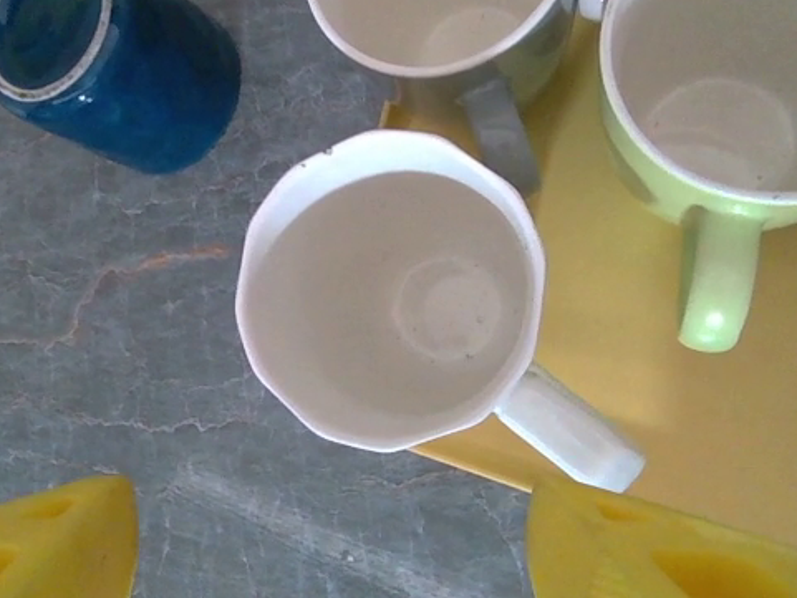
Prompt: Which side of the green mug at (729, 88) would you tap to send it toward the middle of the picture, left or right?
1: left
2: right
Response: 2: right

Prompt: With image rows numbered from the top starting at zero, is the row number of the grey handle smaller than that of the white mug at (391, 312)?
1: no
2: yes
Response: 2: yes

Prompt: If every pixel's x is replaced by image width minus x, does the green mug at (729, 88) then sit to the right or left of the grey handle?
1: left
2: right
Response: 1: left

